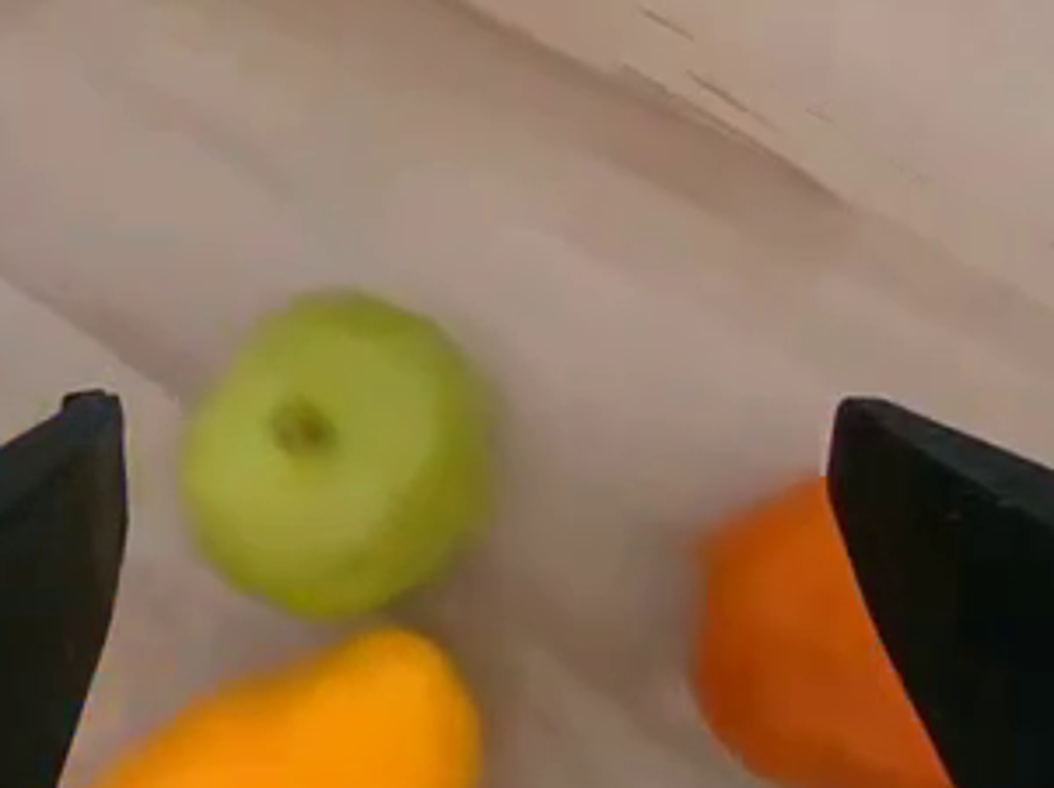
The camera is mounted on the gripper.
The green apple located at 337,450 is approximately 6.6 cm in width.
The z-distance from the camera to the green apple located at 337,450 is 24.7 cm.
